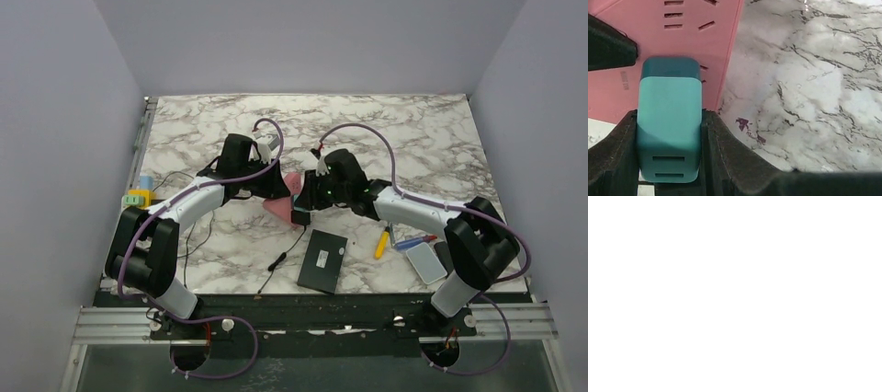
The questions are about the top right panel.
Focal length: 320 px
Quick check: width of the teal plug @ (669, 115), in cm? about 2.5 centimetres
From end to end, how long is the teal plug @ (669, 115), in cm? about 5.4 centimetres
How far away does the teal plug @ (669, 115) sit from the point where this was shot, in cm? about 12.4 centimetres
